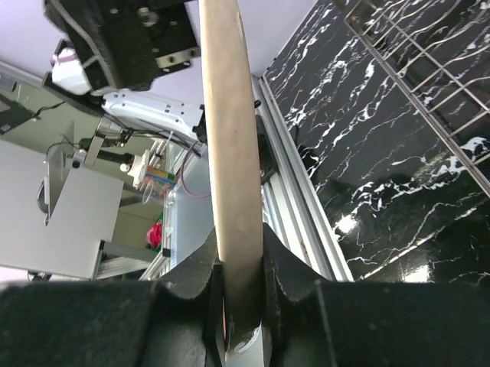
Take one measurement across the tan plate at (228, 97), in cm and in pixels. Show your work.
Physical size ≈ 1.4 cm
Edges: (211, 179), (259, 176)
Apparent size = sqrt((259 - 211)^2 + (179 - 176)^2) = 48 px
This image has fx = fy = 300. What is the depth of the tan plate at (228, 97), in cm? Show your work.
Depth = focal length * physical size / apparent size = 300 * 1.4 / 48 = 8.8 cm
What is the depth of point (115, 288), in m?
0.033
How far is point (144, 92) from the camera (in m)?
0.585
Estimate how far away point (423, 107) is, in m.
0.365
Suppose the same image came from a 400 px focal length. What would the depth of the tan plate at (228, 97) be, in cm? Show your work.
Depth = focal length * physical size / apparent size = 400 * 1.4 / 48 = 11.7 cm
